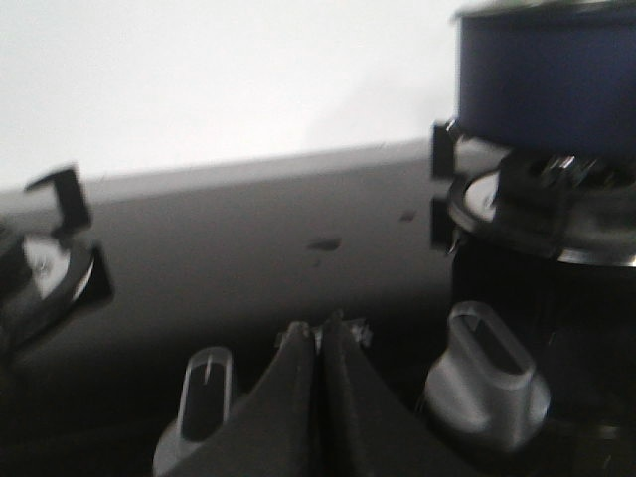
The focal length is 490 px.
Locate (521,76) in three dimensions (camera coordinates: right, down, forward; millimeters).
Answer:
(114, -80, 279)

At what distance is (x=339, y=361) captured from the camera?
0.302 ft

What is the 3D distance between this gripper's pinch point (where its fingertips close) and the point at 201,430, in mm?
57

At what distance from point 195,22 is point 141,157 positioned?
156 mm

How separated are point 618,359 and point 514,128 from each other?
14.0cm

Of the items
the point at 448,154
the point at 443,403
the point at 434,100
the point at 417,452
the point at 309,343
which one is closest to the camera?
the point at 417,452

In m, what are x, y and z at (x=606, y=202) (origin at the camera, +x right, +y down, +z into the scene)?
(0.178, -0.010, 0.305)

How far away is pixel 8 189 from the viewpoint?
520mm

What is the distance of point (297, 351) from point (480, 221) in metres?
0.277

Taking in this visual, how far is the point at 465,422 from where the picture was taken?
169 millimetres

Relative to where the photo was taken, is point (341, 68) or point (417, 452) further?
point (341, 68)

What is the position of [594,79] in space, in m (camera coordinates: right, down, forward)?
(0.145, -0.073, 0.260)

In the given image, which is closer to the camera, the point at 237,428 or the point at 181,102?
the point at 237,428

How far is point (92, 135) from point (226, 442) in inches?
20.70

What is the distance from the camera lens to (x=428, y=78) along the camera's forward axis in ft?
1.907

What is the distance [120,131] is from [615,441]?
507 mm

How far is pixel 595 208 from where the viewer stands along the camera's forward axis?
30.7 cm

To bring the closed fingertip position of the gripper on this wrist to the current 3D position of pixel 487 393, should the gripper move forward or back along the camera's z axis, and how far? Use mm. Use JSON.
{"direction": "forward", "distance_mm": 46}

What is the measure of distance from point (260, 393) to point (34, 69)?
0.524m

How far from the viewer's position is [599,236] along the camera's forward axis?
0.307 metres

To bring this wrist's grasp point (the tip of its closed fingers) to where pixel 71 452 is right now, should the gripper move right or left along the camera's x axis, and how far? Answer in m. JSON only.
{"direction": "left", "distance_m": 0.099}

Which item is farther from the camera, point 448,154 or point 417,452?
point 448,154

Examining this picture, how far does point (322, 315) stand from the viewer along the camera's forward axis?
10.75 inches

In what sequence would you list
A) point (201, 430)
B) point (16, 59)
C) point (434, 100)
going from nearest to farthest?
1. point (201, 430)
2. point (16, 59)
3. point (434, 100)

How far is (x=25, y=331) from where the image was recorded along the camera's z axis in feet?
0.898

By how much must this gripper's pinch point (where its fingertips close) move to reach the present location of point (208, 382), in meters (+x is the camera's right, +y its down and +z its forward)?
(-0.038, 0.023, 0.053)

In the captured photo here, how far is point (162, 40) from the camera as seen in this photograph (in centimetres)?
50.5
